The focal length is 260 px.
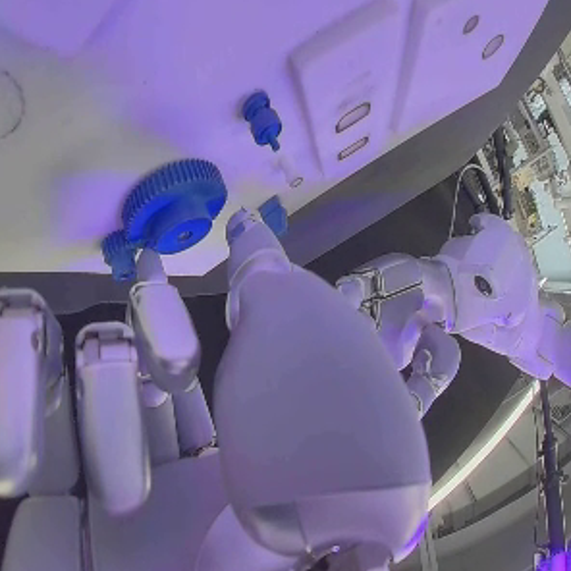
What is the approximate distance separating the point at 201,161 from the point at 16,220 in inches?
3.66

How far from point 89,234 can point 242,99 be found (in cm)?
9.9

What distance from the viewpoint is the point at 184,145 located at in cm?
10.7

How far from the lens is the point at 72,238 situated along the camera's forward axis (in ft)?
0.349

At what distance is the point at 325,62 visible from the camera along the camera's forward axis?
98 millimetres

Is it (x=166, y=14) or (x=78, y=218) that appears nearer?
(x=166, y=14)

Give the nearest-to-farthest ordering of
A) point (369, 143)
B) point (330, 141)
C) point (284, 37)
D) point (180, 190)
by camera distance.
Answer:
point (284, 37) → point (180, 190) → point (330, 141) → point (369, 143)

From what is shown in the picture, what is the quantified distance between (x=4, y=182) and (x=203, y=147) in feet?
0.292

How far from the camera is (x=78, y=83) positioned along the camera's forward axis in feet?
0.170

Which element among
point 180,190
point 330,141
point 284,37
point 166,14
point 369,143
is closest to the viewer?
point 166,14

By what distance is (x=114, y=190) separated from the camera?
101 mm

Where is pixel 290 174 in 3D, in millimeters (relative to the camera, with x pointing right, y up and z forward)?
(4, 56, 160)

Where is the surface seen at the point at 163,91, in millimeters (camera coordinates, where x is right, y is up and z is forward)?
(-40, 57, 76)

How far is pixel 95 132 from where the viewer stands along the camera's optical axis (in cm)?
7.0

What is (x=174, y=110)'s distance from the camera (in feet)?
0.286

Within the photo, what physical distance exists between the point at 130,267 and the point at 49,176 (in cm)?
6.9

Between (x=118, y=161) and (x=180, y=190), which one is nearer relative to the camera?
(x=118, y=161)

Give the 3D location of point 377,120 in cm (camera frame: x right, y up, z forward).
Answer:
(6.6, 8.9, 16.4)

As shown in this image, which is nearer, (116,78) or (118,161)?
(116,78)

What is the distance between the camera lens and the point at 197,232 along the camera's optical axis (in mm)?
144

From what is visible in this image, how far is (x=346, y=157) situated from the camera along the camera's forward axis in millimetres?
193

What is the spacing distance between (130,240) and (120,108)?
0.068 metres

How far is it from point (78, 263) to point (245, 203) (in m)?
0.125
